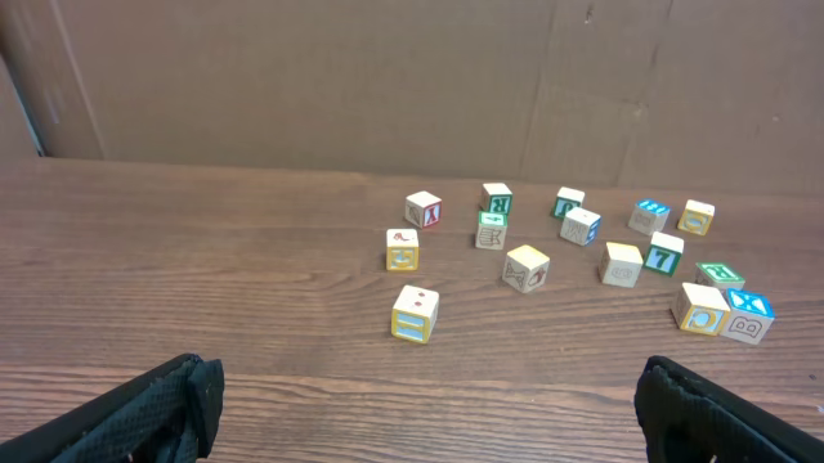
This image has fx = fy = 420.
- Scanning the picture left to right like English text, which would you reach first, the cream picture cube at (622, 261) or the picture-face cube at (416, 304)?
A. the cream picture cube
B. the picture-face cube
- B
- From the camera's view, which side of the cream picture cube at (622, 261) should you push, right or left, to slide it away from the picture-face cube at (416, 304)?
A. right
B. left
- B
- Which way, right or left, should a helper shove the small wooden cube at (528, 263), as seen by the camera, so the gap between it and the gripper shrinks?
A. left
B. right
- A
